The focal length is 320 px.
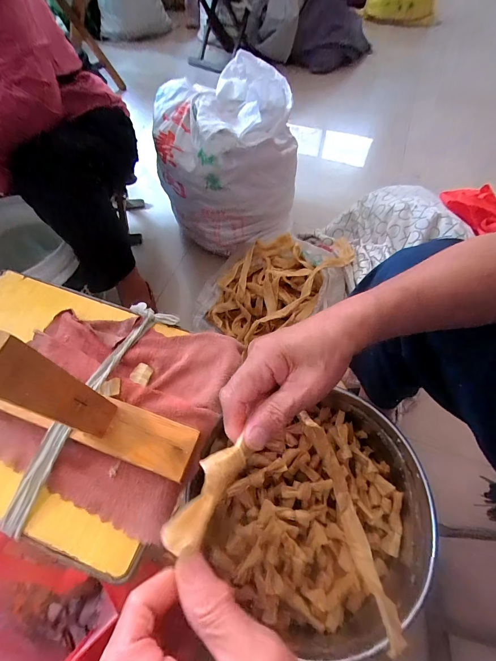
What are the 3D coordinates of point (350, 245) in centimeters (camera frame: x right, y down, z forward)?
(27.4, -22.8, 86.0)

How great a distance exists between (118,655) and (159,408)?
192 millimetres

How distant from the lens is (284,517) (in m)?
0.408

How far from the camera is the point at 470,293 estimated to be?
0.296m

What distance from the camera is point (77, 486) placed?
11.43 inches

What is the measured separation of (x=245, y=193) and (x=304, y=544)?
0.726 m

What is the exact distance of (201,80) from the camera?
1775mm

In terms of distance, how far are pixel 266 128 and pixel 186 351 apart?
0.611 meters

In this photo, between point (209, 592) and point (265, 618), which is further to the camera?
point (265, 618)

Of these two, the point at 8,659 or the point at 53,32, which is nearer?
the point at 8,659

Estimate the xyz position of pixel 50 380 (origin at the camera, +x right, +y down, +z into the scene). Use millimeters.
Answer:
(-129, 32, 209)

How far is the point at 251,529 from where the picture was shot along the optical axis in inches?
14.98

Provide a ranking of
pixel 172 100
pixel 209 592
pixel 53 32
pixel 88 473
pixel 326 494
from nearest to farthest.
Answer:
pixel 209 592, pixel 88 473, pixel 326 494, pixel 53 32, pixel 172 100

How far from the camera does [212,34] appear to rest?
5.462 ft

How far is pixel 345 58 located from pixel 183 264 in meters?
1.654

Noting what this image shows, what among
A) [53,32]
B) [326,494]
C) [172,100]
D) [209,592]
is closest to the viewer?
[209,592]

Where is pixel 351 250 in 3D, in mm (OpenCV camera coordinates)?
(274, -211, 850)

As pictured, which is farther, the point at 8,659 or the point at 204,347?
the point at 8,659

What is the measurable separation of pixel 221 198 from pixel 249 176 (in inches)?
3.52

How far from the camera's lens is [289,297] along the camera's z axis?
725mm

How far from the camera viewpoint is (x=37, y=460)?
0.291 meters

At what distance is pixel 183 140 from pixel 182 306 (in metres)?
0.620

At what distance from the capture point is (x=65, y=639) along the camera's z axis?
0.521 metres
